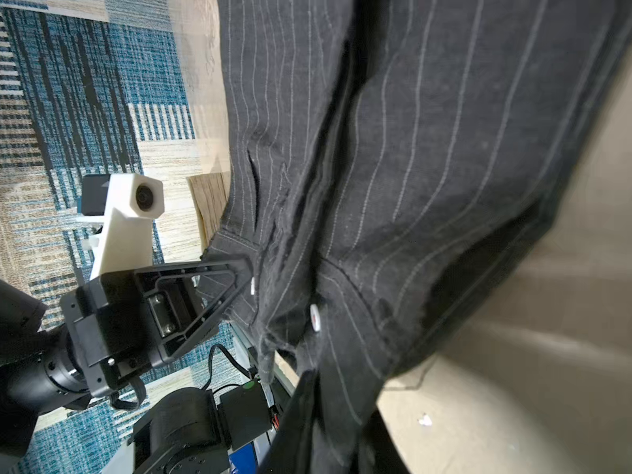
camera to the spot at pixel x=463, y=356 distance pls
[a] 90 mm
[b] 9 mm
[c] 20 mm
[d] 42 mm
[a] 90 mm
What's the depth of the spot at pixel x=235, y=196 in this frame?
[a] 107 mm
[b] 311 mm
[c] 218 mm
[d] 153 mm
[c] 218 mm
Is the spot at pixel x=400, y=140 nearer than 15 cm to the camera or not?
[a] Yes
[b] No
[a] Yes
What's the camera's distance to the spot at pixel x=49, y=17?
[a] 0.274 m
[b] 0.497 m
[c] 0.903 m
[b] 0.497 m
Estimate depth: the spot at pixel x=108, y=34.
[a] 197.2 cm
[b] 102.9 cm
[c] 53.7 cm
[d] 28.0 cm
[c] 53.7 cm
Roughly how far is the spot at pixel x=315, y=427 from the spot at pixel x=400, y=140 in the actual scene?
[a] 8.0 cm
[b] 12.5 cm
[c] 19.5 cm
[a] 8.0 cm
